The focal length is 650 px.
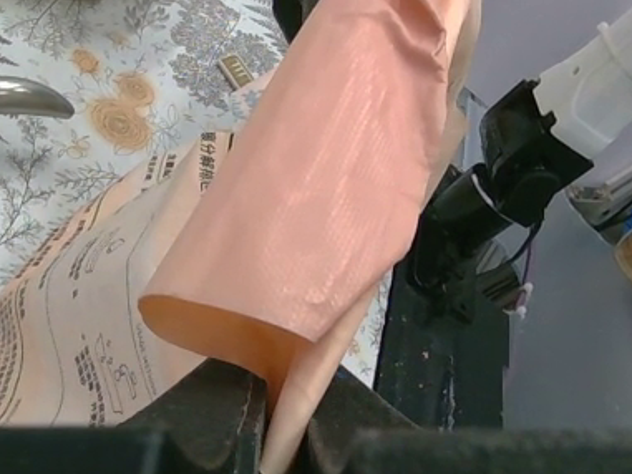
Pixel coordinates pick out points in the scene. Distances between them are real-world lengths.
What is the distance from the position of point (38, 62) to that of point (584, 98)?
385 mm

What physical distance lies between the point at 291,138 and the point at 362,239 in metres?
0.02

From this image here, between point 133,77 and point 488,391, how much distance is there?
1.187 feet

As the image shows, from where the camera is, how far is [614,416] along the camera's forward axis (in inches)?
24.39

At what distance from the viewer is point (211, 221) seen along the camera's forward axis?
0.10 m

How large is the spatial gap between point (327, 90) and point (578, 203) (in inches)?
33.92

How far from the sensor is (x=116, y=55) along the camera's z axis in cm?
46.8

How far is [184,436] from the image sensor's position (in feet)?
0.24

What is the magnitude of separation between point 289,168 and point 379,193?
0.046 ft

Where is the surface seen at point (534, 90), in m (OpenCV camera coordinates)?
(0.173, -0.116, 0.522)

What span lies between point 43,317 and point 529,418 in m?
0.43

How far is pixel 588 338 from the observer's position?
673 mm

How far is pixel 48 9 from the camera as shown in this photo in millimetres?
450

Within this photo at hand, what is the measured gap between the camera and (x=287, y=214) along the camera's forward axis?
94mm

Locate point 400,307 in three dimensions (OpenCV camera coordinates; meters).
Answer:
(0.065, 0.055, 0.511)

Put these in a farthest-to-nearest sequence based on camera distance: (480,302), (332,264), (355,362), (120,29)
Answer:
1. (480,302)
2. (120,29)
3. (355,362)
4. (332,264)

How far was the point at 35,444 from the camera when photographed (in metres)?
0.03

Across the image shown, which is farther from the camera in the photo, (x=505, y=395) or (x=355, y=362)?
(x=505, y=395)

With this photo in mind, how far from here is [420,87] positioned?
10.7cm

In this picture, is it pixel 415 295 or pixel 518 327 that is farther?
pixel 518 327

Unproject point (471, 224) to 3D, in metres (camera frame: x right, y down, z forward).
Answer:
(0.135, -0.011, 0.572)

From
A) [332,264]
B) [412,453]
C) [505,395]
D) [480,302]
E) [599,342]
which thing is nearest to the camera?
[412,453]
